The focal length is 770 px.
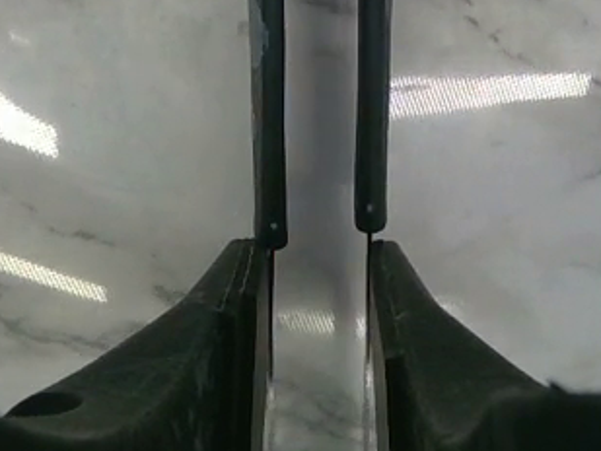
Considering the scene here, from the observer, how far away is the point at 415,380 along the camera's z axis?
0.267 ft

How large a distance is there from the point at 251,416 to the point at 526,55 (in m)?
0.095

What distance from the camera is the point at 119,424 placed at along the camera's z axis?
66 mm

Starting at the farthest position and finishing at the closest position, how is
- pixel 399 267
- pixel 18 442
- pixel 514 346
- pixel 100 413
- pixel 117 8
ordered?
pixel 514 346, pixel 117 8, pixel 399 267, pixel 100 413, pixel 18 442

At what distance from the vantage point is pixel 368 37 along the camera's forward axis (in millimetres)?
154

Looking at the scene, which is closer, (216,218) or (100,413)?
(100,413)

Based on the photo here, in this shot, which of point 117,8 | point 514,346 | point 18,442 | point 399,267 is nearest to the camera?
point 18,442

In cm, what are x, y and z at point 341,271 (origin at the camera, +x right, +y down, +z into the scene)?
(0.9, 1.0, 17.3)

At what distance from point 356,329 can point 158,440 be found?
0.368 ft

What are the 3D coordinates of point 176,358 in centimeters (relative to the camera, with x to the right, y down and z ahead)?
(-1.4, 1.5, 9.1)

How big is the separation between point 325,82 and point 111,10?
0.150ft

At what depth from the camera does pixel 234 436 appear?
10.6cm

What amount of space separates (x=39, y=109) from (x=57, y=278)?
3.7 cm

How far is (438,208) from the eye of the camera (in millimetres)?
170

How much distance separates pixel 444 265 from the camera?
174 millimetres

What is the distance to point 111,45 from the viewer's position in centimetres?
15.5

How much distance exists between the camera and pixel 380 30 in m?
0.154

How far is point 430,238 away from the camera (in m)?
0.172

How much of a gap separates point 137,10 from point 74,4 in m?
0.012

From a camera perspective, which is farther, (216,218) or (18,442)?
(216,218)

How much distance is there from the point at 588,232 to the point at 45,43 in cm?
12.6

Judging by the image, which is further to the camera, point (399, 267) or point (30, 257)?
point (30, 257)

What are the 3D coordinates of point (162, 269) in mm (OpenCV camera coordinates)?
(-30, 9, 170)
